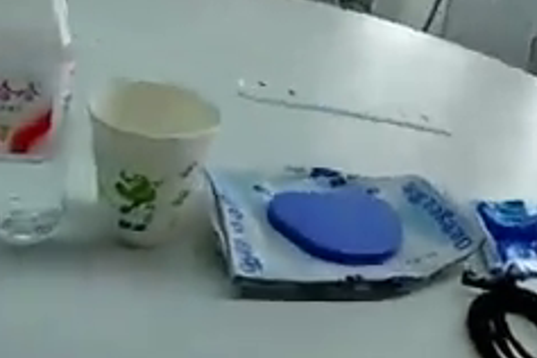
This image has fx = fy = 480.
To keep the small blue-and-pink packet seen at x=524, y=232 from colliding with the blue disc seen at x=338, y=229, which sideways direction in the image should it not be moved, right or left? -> left
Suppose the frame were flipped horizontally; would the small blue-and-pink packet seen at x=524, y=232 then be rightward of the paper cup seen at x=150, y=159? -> no
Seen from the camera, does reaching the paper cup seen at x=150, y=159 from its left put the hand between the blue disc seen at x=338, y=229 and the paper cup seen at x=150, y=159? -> no
